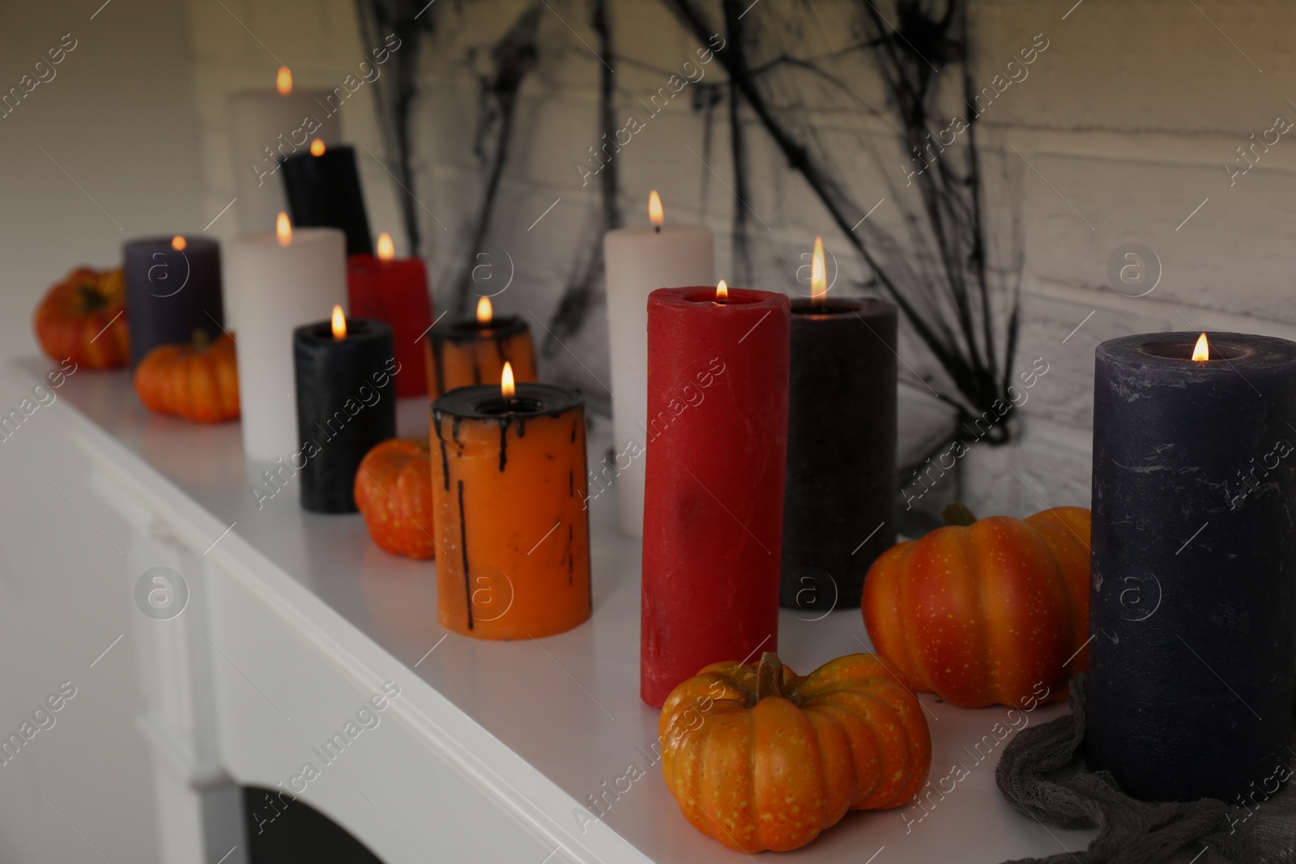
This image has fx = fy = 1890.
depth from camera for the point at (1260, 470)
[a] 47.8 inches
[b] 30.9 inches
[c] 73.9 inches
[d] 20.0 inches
[b] 30.9 inches
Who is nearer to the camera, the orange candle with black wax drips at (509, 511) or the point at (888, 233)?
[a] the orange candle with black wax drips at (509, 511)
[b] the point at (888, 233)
[a] the orange candle with black wax drips at (509, 511)
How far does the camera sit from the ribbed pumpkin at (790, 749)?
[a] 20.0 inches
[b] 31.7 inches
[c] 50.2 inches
[b] 31.7 inches
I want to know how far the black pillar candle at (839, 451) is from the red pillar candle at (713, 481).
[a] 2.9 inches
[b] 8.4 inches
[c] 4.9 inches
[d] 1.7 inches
[c] 4.9 inches
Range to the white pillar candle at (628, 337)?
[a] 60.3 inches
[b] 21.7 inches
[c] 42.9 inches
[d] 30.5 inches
[c] 42.9 inches
